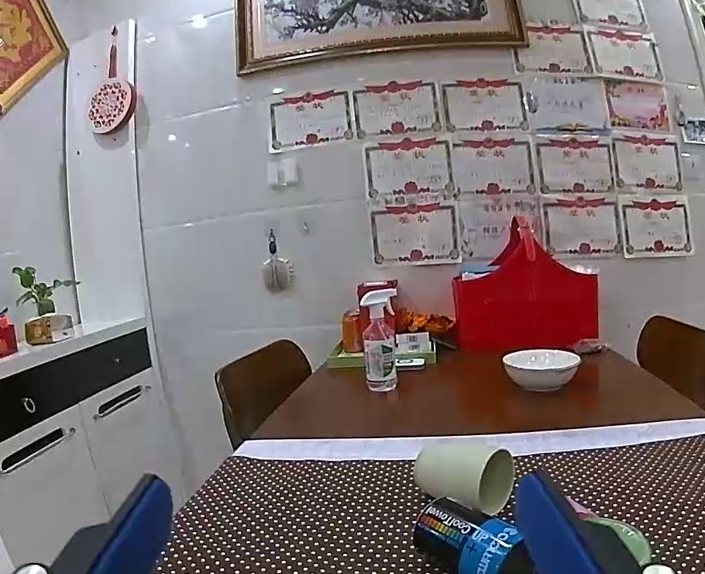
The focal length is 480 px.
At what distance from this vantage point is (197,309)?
164.0 cm

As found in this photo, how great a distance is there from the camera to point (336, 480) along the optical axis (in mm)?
617

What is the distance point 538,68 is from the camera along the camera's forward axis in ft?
4.51

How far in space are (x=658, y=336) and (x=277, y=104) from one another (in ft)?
4.57

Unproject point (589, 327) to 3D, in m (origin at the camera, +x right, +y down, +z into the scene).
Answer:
(0.674, 0.099, 1.238)

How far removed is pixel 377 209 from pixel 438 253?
23.6 centimetres

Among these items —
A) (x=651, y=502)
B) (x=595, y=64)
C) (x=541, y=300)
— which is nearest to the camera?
(x=651, y=502)

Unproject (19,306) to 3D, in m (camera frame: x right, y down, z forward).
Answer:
(-1.132, 0.030, 1.343)

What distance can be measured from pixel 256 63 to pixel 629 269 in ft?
4.68

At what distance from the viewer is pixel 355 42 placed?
4.771ft

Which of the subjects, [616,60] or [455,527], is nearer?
[455,527]

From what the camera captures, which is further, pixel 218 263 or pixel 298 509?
pixel 218 263

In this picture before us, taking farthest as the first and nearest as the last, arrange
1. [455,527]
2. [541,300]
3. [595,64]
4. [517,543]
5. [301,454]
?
[595,64]
[541,300]
[301,454]
[455,527]
[517,543]

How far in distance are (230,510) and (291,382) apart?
68.2 cm

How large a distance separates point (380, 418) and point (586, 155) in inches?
43.94

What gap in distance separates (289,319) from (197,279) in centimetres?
36.7

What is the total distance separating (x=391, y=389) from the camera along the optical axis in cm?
102.6

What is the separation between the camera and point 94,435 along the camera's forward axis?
1.27 meters

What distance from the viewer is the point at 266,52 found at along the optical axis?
1508mm

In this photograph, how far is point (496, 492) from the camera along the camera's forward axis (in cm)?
50.8

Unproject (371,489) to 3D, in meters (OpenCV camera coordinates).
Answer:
(0.026, 0.263, 0.583)

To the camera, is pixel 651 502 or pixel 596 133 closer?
pixel 651 502

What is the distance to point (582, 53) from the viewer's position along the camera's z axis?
1.34 m
